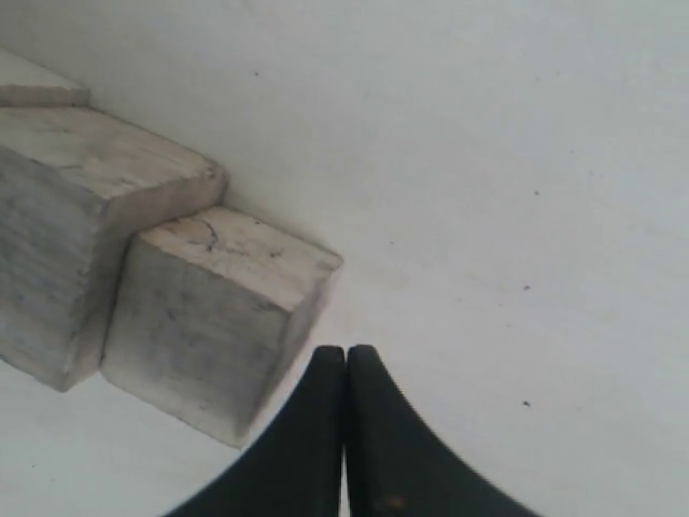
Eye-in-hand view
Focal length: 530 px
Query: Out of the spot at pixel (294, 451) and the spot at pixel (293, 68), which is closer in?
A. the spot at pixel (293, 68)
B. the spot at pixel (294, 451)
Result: B
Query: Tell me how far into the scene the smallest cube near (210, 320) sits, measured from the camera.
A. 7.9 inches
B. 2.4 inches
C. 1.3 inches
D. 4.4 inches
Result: D
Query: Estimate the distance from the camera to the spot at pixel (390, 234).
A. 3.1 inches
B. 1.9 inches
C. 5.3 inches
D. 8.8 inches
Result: C
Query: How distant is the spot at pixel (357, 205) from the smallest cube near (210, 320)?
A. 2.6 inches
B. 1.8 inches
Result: B
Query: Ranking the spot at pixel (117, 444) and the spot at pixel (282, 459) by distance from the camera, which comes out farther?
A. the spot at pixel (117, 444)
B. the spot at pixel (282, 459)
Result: A
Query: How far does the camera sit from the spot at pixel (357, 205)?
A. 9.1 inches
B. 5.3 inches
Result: B
